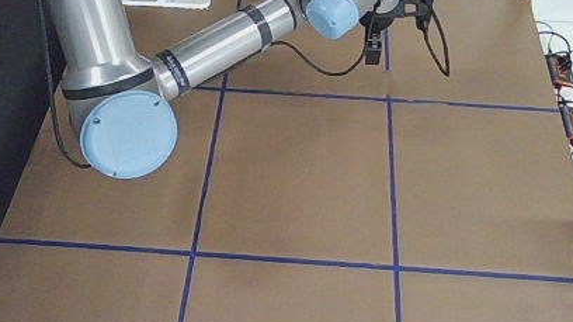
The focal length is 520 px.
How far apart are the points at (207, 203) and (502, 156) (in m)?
0.653
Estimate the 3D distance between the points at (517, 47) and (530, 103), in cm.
17.9
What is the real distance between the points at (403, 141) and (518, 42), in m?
0.448
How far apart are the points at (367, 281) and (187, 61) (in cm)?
53.6
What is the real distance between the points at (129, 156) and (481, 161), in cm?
79.9
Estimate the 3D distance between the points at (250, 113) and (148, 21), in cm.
40.6
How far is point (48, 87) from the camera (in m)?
0.643
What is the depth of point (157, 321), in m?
0.952
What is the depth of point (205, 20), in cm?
138.0
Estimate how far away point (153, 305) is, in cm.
96.5
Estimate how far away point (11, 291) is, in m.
0.979
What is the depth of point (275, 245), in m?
1.031
